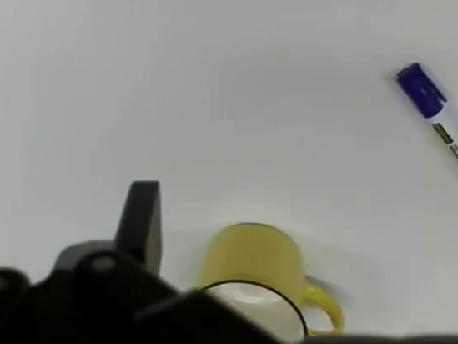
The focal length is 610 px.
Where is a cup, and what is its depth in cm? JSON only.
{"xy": [253, 275], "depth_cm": 44.6}
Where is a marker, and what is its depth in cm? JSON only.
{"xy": [415, 83], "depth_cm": 43.5}
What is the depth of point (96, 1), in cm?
45.6
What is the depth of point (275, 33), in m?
0.446
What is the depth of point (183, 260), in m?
0.549
